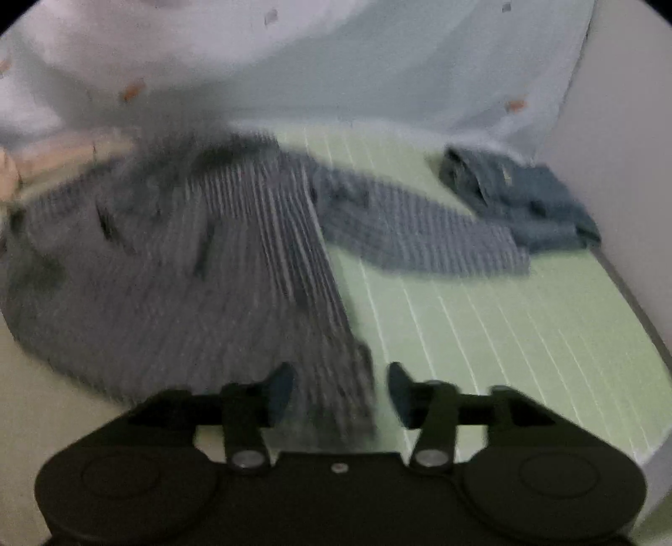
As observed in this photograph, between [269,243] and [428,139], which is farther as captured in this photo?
[428,139]

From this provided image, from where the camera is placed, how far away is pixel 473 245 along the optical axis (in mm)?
357

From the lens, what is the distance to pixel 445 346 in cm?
26.1

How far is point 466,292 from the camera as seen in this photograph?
31.6 cm

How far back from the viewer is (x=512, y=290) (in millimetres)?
334

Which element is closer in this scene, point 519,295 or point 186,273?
point 186,273

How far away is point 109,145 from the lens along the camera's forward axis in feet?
1.463

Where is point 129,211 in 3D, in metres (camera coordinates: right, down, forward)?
(-0.236, -0.084, 0.276)

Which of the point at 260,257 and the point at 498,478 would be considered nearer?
the point at 498,478

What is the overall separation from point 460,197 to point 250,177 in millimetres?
330

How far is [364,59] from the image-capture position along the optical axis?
1.532ft

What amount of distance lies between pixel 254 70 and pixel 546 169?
640 mm

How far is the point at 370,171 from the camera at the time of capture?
18.74 inches

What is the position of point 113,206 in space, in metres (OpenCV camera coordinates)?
(-0.252, -0.090, 0.264)

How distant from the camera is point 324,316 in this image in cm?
25.0

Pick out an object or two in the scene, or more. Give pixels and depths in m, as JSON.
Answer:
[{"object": "shirt", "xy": [218, 269], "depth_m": 0.264}]

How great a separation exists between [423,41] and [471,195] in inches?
12.98

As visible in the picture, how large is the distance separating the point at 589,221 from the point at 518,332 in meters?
0.401
